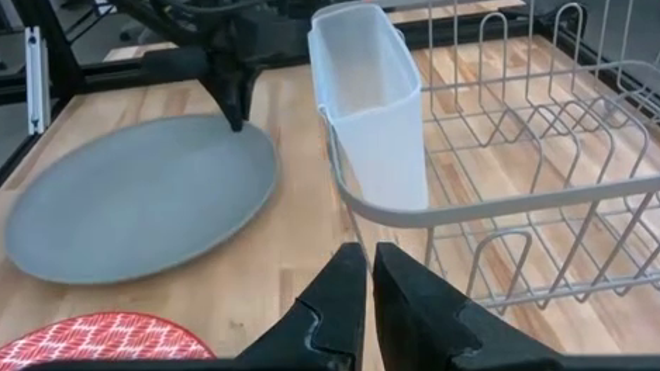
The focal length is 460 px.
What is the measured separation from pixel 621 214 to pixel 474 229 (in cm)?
12.3

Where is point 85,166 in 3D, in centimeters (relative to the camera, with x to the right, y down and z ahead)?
(-26.8, -2.1, 50.3)

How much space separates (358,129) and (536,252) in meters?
0.188

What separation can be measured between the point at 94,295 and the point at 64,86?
16.92 inches

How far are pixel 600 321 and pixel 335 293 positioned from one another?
293 mm

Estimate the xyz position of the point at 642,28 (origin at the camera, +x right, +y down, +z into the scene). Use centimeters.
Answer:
(187.4, -94.0, 268.2)

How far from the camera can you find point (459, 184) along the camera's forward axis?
0.424 m

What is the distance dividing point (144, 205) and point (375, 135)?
0.284m

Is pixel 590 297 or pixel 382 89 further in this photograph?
pixel 382 89

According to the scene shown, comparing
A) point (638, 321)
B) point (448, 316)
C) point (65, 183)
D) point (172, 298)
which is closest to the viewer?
point (448, 316)

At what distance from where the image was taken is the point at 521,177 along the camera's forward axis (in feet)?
1.382

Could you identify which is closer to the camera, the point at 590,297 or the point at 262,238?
the point at 590,297

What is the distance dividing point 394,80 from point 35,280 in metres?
0.342

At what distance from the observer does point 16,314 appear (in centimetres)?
36.0

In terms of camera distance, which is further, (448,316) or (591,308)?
(591,308)

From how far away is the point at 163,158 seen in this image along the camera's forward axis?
0.515m

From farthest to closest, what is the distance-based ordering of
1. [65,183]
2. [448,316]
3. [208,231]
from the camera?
[65,183], [208,231], [448,316]

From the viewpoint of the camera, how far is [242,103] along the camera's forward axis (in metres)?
0.521

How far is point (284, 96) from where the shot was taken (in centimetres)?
61.3

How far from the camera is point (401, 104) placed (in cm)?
26.1

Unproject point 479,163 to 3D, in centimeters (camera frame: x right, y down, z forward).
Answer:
(14.6, -2.1, 44.6)

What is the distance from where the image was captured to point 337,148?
25.6cm

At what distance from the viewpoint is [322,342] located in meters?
0.062
